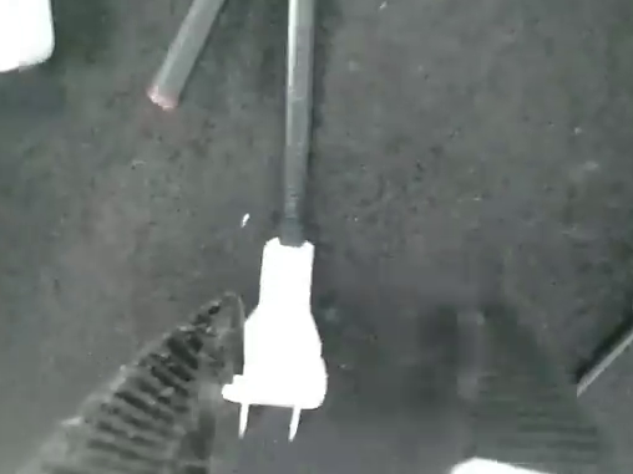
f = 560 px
Is it the surface at <400, 19> or the surface at <353, 362> that's farther from the camera? Return JSON. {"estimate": "surface at <353, 362>"}
Is it the surface at <626, 399> or the surface at <259, 77> that's farther from the camera? Return JSON. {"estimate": "surface at <626, 399>"}
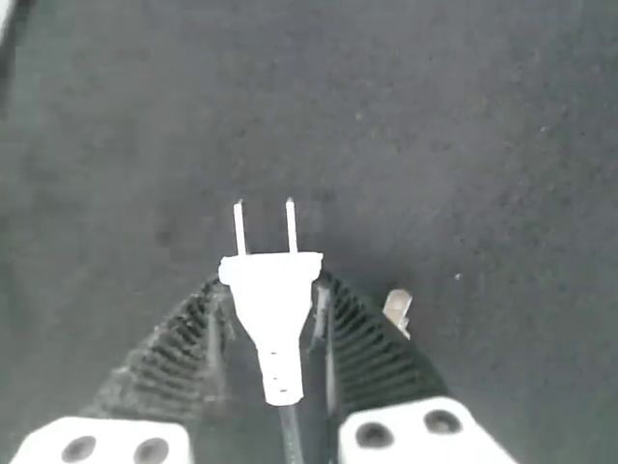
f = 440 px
Is it the white two-prong plug at <270, 301> or the surface at <417, 412> that's farther from the camera? Return JSON. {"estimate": "white two-prong plug at <270, 301>"}
Is it the surface at <418, 158> or the surface at <132, 440> that's farther from the camera? Return JSON. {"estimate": "surface at <418, 158>"}
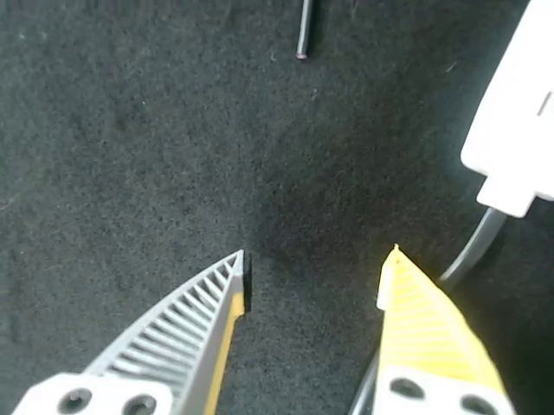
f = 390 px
Is it the surface at <363, 292> or the white outlet socket at <518, 121> that's farther from the camera? Return JSON. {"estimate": "surface at <363, 292>"}
